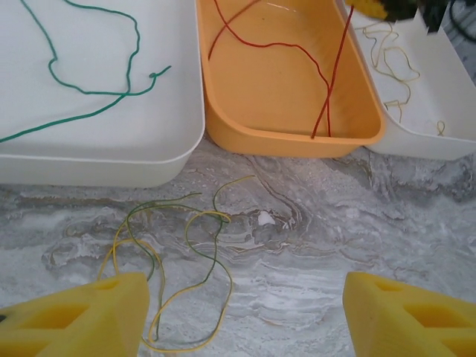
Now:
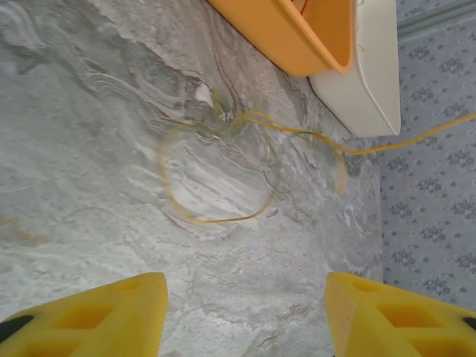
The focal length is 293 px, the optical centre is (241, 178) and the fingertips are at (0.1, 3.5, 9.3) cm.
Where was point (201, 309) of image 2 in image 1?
out of view
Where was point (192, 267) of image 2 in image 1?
[296, 354]
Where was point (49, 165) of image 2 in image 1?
[182, 313]
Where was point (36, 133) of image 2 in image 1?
[171, 298]
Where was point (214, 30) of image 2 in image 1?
[258, 168]
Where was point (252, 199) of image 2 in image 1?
[337, 279]
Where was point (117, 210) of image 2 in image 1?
[228, 327]
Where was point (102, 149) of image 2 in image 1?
[207, 291]
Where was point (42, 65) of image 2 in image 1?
[165, 258]
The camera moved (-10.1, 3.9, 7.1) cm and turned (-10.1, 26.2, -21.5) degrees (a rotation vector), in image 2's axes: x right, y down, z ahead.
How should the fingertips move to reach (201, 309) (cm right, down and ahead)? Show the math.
In image 1: out of view, so can't triangulate
Estimated depth ≈ 23.3 cm
Right of the camera = (x − centre x) × depth / focal length = (201 − 241) × 23.3 / 293 = -3.2 cm
Down from the camera = (y − centre y) × depth / focal length = (309 − 178) × 23.3 / 293 = 10.4 cm
Offset = (right, down, depth) − fingertips = (-3.2, 10.4, 23.3) − (0.1, 3.5, 9.3) = (-3.3, 6.9, 14.0) cm
Between the fingers? no
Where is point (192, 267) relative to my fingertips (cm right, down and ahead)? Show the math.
In image 1: (296, 354)
Lens distortion: small
Without the rotation = (296, 354) rotated by (10.1, -26.2, 21.5) degrees = (104, 282)
Disparity in x = 104 − 192 = -88 px
Pixels from centre = 104 − 241 = -137 px
Depth = (focal length × move right − pixels from centre × move ahead) / disparity = (293 × (-10.1) − (-137) × 7.1) / (-88) = (-2959.3 − (-972.7)) / (-88) = -1986.6 / (-88) = 22.6 cm
Right of the camera = (x − centre x) × depth / focal length = (192 − 241) × 22.6 / 293 = -3.8 cm
Down from the camera = (y − centre y) × depth / focal length = (267 − 178) × 22.6 / 293 = 6.9 cm
Offset = (right, down, depth) − fingertips = (-3.8, 6.9, 22.6) − (0.1, 3.5, 9.3) = (-3.9, 3.4, 13.3) cm
Between the fingers? no
